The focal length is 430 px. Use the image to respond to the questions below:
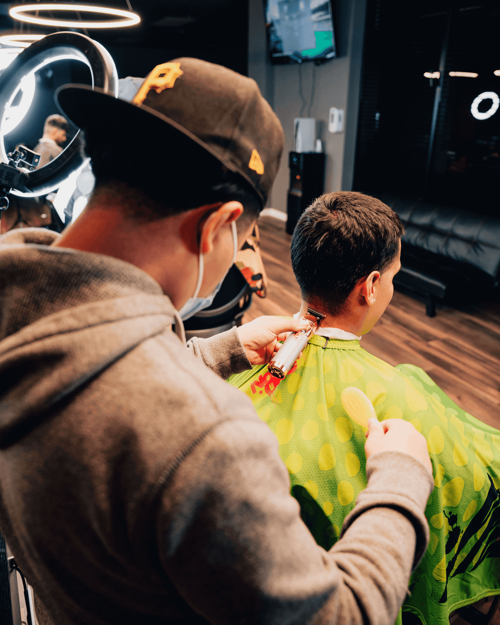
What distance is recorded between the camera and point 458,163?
14.3 ft

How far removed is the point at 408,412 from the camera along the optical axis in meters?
1.12

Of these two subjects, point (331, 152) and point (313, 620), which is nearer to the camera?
point (313, 620)

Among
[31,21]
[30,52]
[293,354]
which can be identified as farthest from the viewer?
[31,21]

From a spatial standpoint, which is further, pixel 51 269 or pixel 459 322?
pixel 459 322

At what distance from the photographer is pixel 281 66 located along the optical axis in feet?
21.3

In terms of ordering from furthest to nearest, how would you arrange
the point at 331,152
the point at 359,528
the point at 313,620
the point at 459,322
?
the point at 331,152 > the point at 459,322 > the point at 359,528 > the point at 313,620

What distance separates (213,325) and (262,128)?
56.0 inches

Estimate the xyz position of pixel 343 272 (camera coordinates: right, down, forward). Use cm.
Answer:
(26, -11, 120)

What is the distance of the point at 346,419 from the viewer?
3.70ft

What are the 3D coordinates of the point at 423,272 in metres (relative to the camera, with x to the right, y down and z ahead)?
(1.49, -0.35, 3.73)

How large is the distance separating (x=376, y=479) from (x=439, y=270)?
351 cm

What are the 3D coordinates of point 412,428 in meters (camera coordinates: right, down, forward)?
(0.28, 0.20, 0.75)

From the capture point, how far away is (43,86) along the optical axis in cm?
159

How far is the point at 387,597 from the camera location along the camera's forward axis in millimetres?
528

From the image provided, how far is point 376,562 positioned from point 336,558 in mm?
48

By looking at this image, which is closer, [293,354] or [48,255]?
[48,255]

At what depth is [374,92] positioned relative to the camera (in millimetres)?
5055

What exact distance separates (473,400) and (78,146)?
2.55 m

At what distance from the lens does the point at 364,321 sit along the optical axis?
4.25 ft

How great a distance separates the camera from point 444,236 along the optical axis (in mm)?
4199

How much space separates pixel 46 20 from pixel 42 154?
144cm

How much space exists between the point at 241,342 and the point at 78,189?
71cm
